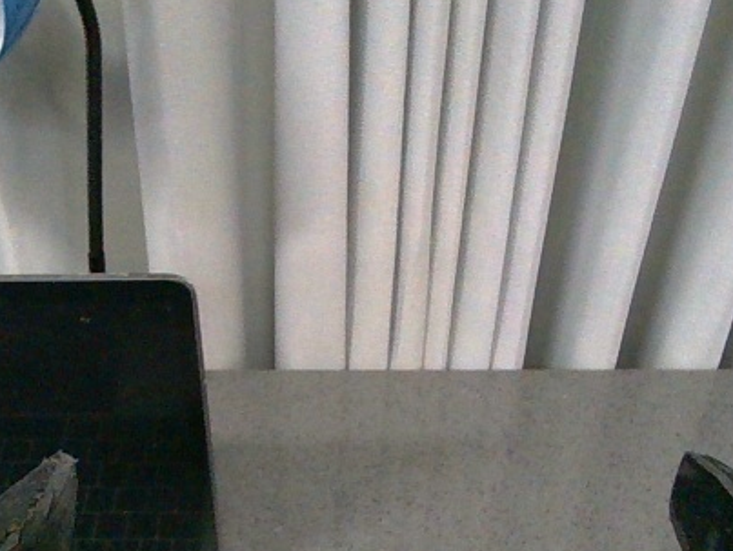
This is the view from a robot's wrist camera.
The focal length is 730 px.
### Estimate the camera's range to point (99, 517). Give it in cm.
35.8

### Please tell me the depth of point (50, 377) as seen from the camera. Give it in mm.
301

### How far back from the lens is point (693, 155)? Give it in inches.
23.3

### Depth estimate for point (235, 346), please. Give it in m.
0.624

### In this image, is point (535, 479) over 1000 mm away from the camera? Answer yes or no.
no

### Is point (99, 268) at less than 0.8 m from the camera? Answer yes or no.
yes

